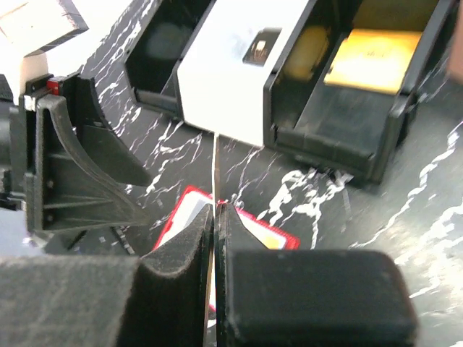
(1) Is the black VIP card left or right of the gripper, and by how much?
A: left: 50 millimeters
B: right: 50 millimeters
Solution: B
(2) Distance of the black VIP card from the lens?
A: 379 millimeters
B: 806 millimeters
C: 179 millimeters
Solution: A
